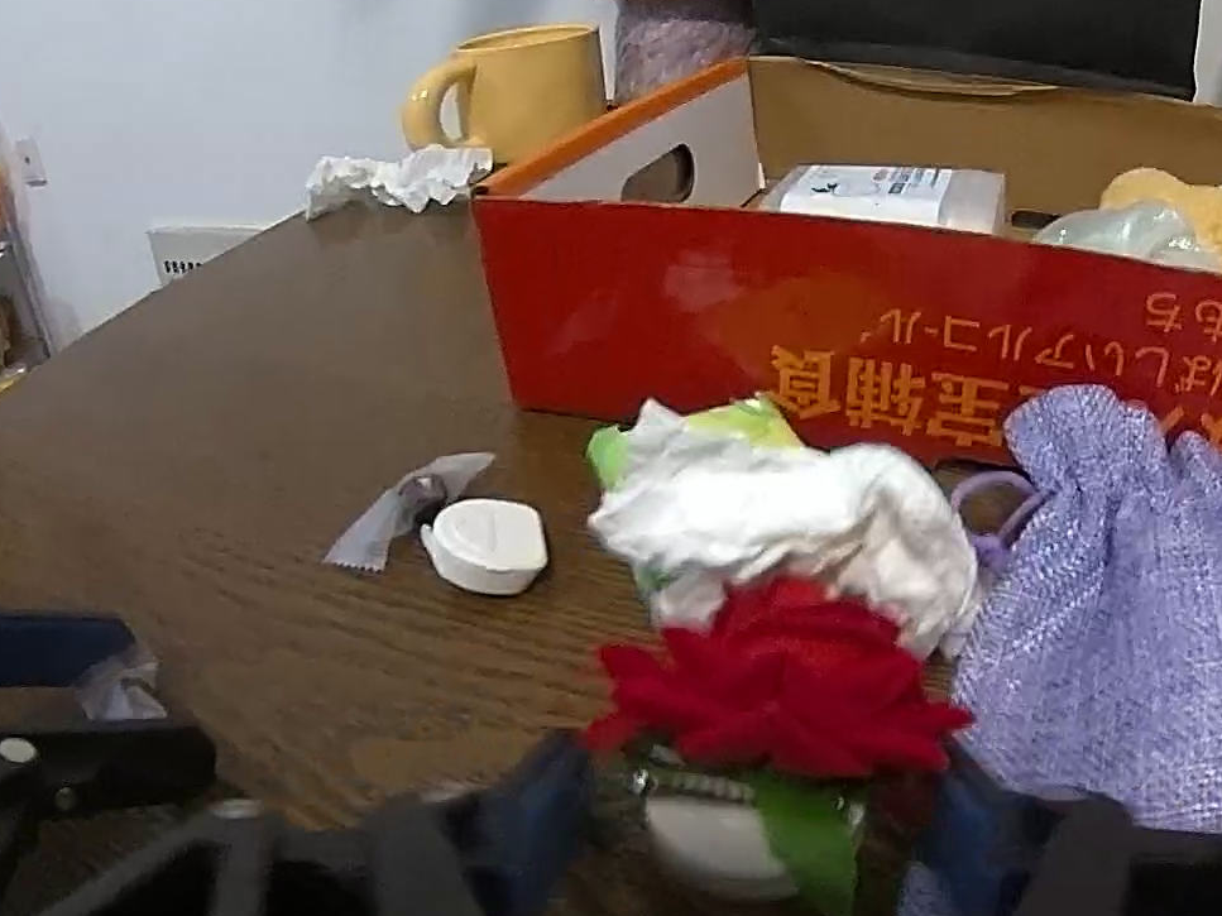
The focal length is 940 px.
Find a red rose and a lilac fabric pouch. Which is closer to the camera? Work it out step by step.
Red rose: at (801, 680), depth ≈ 12.0 cm
Lilac fabric pouch: at (1180, 652), depth ≈ 15.2 cm
Depths: 12.0 < 15.2
Closer to the camera: red rose
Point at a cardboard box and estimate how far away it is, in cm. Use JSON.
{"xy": [907, 339], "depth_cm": 22.8}
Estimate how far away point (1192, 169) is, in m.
0.371
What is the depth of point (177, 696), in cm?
19.4
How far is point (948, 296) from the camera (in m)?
0.216
